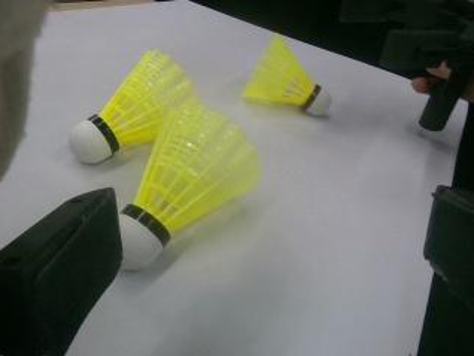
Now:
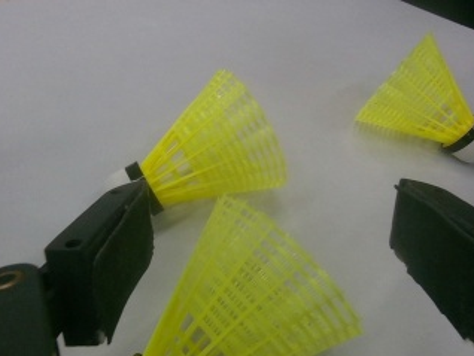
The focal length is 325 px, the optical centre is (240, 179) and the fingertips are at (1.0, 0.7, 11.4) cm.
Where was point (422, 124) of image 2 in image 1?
[284, 91]
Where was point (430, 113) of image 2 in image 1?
[287, 83]
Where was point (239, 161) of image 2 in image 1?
[171, 105]
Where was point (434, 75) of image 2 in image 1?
[284, 58]
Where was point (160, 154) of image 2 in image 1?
[113, 107]
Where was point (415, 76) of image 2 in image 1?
[273, 59]
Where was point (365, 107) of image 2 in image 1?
[247, 86]
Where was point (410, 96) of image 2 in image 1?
[273, 72]
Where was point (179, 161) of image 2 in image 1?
[129, 109]
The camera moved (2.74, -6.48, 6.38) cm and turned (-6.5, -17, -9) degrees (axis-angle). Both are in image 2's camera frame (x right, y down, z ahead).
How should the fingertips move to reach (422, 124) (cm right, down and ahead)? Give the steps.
Same point in image 1: (284, 91)
Lens distortion: small
With the camera's turn undone = (284, 91) rotated by (6.5, 17, 9) degrees = (412, 56)
Shift in y = 56 − 124 = -68 px
Pixels from centre = 56 − 179 = -123 px
Depth = (focal length × move down − pixels from centre × move ahead) / shift = (325 × (-6.48) − (-123) × 6.38) / (-68) = (-2106 − (-784.74)) / (-68) = -1321.26 / (-68) = 19.4 cm
Right of the camera = (x − centre x) × depth / focal length = (422 − 240) × 19.4 / 325 = 10.9 cm
Down from the camera = (y − centre y) × depth / focal length = (124 − 179) × 19.4 / 325 = -3.3 cm
Offset = (right, down, depth) − fingertips = (10.9, -3.3, 19.4) − (1.0, 0.7, 11.4) = (9.9, -4.0, 8.0) cm
Between the fingers? no
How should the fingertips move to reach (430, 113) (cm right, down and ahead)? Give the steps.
Same point in image 1: (287, 83)
Lens distortion: small
With the camera's turn undone = (287, 83) rotated by (6.5, 17, 9) degrees = (418, 47)
Shift in y = 47 − 113 = -66 px
Pixels from centre = 47 − 179 = -132 px
Depth = (focal length × move down − pixels from centre × move ahead) / shift = (325 × (-6.48) − (-132) × 6.38) / (-66) = (-2106 − (-842.16)) / (-66) = -1263.84 / (-66) = 19.1 cm
Right of the camera = (x − centre x) × depth / focal length = (430 − 240) × 19.1 / 325 = 11.2 cm
Down from the camera = (y − centre y) × depth / focal length = (113 − 179) × 19.1 / 325 = -3.9 cm
Offset = (right, down, depth) − fingertips = (11.2, -3.9, 19.1) − (1.0, 0.7, 11.4) = (10.2, -4.6, 7.7) cm
Between the fingers? no
